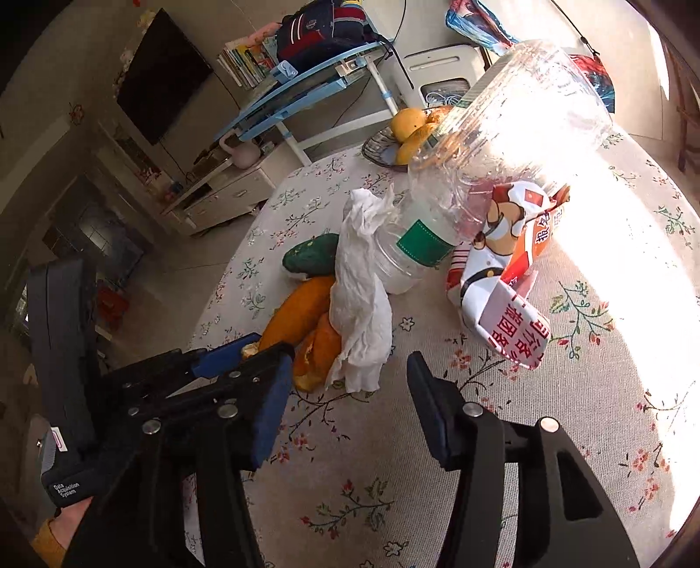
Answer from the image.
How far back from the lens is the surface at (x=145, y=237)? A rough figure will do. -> roughly 336 cm
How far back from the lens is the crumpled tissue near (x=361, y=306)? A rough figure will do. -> roughly 13 cm
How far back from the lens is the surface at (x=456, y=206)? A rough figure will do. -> roughly 10 cm
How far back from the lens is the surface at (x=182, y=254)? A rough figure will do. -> roughly 217 cm
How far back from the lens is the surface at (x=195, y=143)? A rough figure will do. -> roughly 166 cm
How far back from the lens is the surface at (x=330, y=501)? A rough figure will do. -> roughly 11 cm
